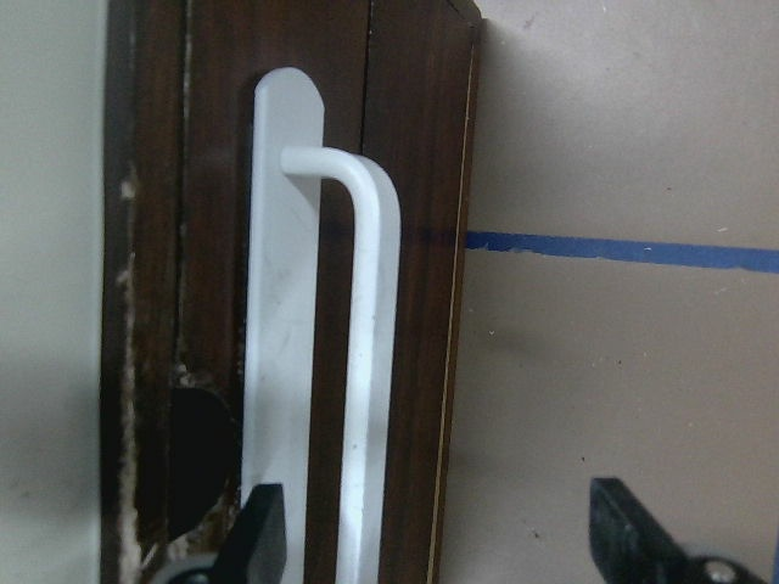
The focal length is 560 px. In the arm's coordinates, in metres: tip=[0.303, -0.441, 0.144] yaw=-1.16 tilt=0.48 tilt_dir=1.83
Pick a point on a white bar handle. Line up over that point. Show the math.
White bar handle: pixel (365, 364)
Going straight down, the gripper lands at: (546, 396)
Gap right in the image ≈ -0.012 m
Gap up in the image ≈ 0.040 m
Image right, in the arm's axes = (cos(yaw), sin(yaw)) = (cos(-1.16), sin(-1.16)) = (0.399, -0.917)
Image up, in the arm's axes = (-sin(yaw), cos(yaw)) = (0.917, 0.399)
Move = gap right * image right + gap up * image up = -0.012 * (0.399, -0.917) + 0.040 * (0.917, 0.399) = (0.032, 0.027) m
New position = tip + move = (0.303, -0.441) + (0.032, 0.027) = (0.335, -0.414) m
Length of the move = sqrt(0.032^2 + 0.027^2) = 0.042 m
Lined up already (within 0.02 m)? 0.042 >= 0.02, so no
